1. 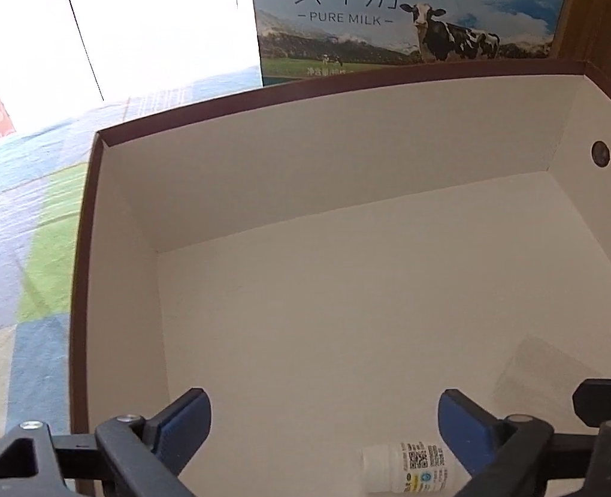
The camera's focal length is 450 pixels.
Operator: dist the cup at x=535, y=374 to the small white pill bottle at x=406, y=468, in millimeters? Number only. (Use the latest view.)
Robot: 106
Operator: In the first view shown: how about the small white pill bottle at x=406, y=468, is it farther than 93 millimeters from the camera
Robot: yes
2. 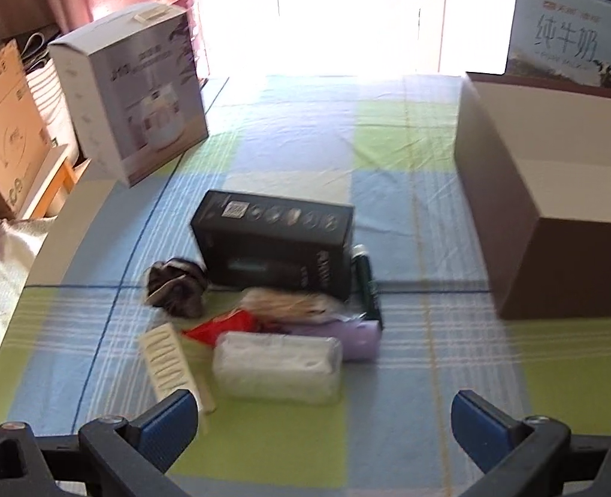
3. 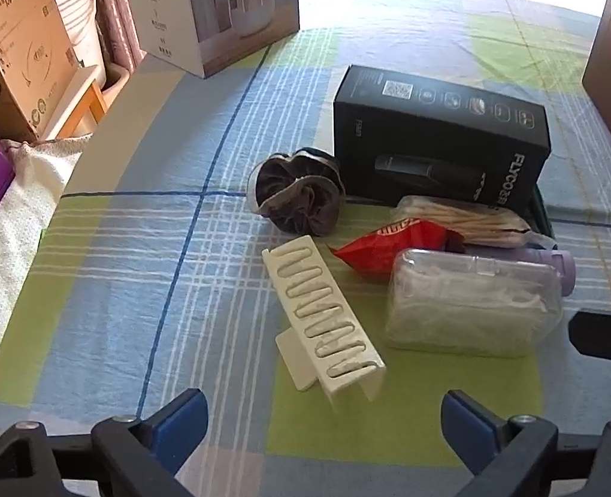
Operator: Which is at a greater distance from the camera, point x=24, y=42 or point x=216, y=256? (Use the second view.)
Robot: point x=24, y=42
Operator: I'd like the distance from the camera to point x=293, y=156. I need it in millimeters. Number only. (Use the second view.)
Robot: 538
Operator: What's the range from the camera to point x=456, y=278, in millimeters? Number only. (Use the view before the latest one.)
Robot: 392
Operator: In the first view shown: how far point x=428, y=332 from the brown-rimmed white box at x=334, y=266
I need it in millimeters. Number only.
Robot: 79
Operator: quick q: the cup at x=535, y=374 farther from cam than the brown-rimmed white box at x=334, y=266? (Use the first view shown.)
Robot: no
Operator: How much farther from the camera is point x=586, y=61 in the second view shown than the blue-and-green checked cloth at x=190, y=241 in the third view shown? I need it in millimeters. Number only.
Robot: 228
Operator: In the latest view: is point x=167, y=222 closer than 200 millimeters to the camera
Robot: no
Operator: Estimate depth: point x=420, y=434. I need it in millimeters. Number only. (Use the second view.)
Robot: 294
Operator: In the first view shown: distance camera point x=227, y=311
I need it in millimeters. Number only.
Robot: 289
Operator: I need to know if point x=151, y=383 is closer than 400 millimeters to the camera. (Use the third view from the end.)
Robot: yes
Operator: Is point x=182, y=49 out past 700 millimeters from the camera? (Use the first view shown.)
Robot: yes
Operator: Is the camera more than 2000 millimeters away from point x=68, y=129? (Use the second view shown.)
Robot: no
